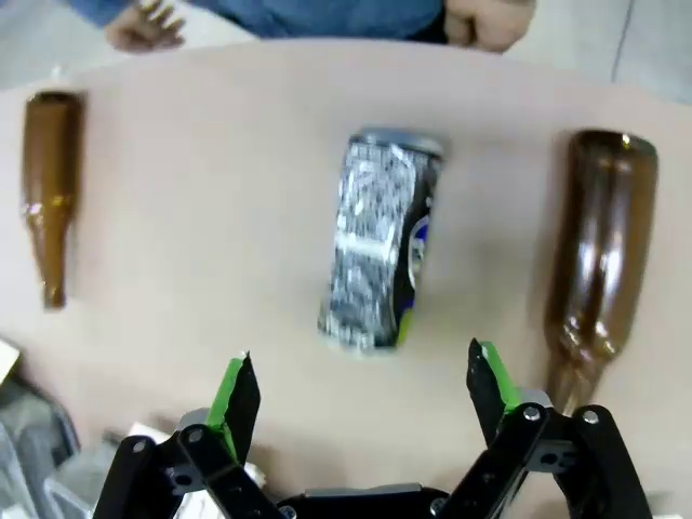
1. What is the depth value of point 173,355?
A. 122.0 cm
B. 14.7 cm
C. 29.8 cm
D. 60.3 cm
C.
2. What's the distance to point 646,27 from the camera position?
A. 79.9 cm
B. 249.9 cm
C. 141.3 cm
A.
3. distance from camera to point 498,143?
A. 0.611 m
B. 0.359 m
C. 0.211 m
C.
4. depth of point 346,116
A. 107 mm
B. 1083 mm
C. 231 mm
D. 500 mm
C.
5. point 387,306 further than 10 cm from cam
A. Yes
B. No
A.
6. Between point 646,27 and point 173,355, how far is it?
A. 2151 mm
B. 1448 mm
B.
